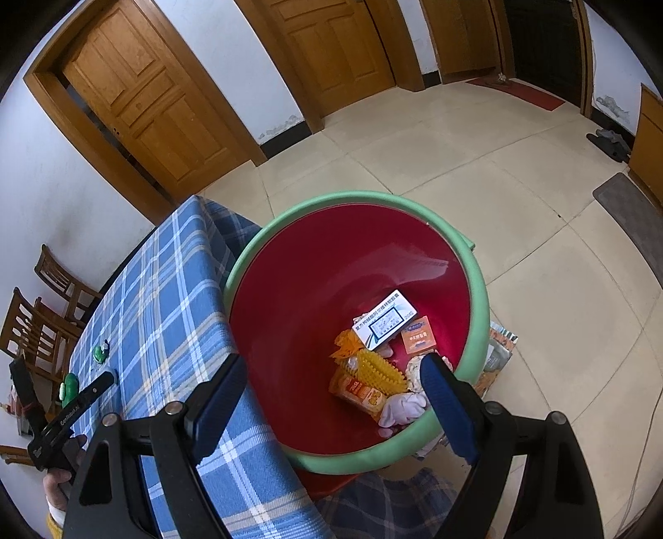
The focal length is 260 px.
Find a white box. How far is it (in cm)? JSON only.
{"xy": [383, 317], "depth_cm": 36.4}
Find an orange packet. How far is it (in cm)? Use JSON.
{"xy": [418, 333], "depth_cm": 34.8}
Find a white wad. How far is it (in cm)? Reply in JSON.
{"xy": [402, 408], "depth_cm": 30.7}
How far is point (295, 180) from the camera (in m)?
1.284
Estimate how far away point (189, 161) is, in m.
1.557
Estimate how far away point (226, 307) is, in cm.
24.2
